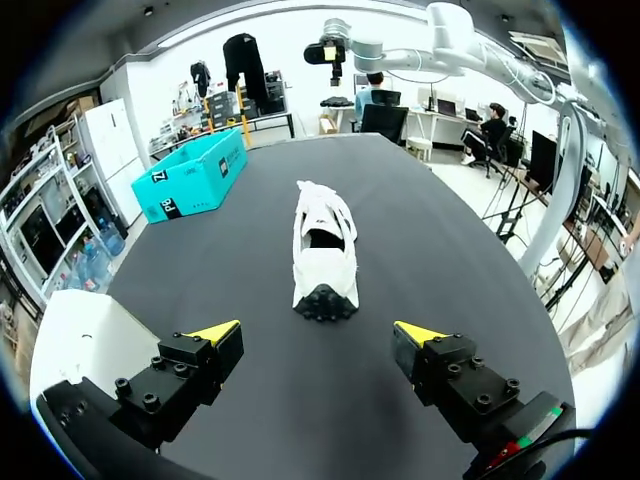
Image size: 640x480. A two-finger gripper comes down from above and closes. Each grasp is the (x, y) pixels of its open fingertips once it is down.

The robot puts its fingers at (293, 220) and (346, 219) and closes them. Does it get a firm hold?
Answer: Yes

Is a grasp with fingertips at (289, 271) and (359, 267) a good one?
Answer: No

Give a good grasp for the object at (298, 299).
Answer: [[291, 227], [349, 224]]

